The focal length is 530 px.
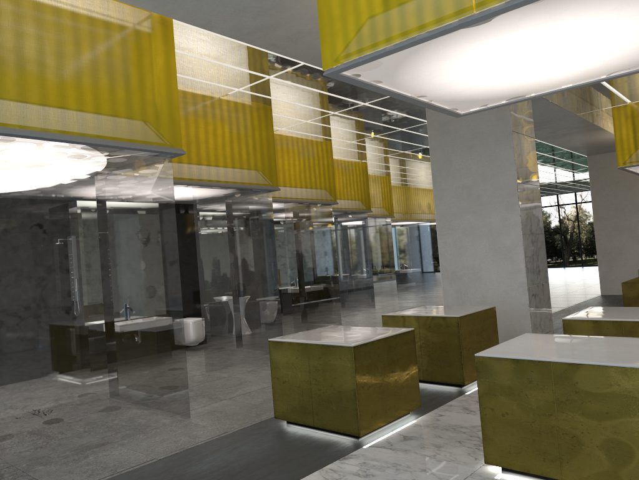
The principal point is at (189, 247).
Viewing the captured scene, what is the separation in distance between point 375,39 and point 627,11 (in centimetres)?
208

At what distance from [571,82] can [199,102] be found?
6529 mm

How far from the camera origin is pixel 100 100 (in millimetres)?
6996

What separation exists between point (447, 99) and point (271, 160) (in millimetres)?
5840

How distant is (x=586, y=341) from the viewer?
17.8ft

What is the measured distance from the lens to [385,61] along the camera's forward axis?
546cm

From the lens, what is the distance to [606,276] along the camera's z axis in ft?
66.7

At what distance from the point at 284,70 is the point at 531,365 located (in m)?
7.33

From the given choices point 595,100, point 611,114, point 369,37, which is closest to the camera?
point 369,37

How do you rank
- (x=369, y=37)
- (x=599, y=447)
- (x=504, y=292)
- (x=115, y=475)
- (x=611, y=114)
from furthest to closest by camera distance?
1. (x=611, y=114)
2. (x=504, y=292)
3. (x=115, y=475)
4. (x=369, y=37)
5. (x=599, y=447)

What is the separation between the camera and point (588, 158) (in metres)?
20.6

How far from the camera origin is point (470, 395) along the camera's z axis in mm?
7912

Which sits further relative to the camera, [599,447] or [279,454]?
[279,454]

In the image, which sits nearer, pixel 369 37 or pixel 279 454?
pixel 369 37

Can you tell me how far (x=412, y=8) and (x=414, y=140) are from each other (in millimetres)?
14184

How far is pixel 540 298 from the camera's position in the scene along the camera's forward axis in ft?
34.9

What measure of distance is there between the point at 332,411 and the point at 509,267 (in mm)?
6229

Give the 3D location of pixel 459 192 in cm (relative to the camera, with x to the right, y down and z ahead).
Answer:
(560, -115, 1105)

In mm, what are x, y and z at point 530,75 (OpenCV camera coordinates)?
(4007, -2022, 6265)

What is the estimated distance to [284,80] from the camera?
11185mm

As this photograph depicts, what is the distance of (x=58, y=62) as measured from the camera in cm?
664

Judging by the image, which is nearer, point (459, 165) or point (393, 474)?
point (393, 474)

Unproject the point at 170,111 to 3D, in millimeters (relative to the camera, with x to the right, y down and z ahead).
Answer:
(-286, -1993, 7783)
